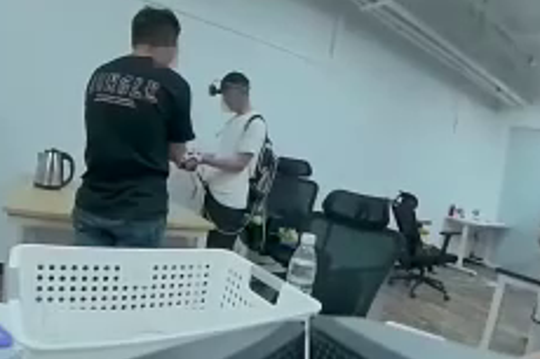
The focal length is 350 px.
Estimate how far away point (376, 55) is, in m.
3.909
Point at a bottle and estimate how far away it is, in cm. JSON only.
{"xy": [304, 261], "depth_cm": 82.1}
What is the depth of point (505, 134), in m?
5.656
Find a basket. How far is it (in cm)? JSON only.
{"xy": [90, 308], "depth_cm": 46.0}
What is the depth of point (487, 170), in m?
5.628
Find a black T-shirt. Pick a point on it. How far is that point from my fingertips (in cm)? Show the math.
Where the fingertips would meet: pixel (329, 305), depth: about 11.0 cm
Black T-shirt: pixel (137, 104), depth: about 125.3 cm
Ahead = object depth - fingertip depth = 125.3 - 11.0 = 114.3 cm
Right of the fingertips: about -63.9 cm
Down from the fingertips: about -20.1 cm
Distance = sqrt(ahead^2 + right^2 + down^2) = sqrt(114.3^2 + (-63.9)^2 + (-20.1)^2) = 132.5 cm
